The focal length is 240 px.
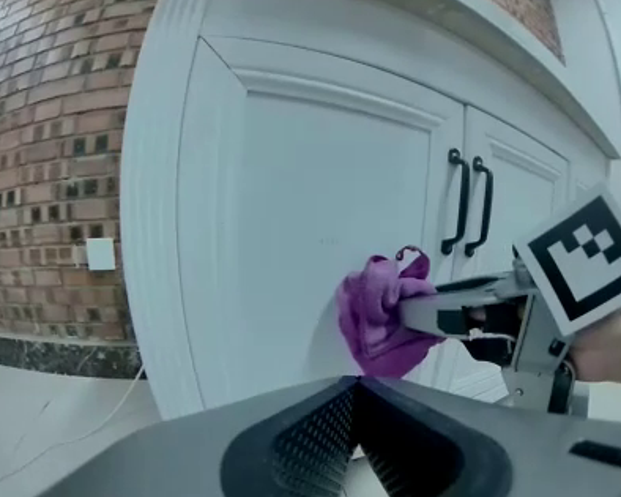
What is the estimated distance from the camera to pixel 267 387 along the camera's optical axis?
23.1cm

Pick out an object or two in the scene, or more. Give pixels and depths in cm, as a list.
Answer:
- cloth (385,314): 19.7 cm

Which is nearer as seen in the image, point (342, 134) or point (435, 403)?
point (435, 403)

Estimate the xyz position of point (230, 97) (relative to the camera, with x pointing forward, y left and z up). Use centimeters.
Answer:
(18.1, 6.9, 12.4)

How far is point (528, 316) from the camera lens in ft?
0.318

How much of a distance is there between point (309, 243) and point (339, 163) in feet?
0.256

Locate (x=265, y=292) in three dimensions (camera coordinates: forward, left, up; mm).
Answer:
(215, 41, -39)

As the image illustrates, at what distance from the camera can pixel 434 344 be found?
18.3 centimetres

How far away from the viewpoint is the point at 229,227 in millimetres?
199

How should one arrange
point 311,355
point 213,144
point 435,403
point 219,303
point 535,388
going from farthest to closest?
point 311,355, point 219,303, point 213,144, point 535,388, point 435,403

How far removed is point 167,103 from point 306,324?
230mm

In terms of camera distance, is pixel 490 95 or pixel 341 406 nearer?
pixel 341 406

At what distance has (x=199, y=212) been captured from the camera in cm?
19.1

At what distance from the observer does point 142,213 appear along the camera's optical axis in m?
0.180

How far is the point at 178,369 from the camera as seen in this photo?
0.670 ft

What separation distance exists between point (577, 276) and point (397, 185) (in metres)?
0.176

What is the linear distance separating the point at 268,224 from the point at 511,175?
32.6 cm

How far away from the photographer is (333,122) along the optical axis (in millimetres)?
203
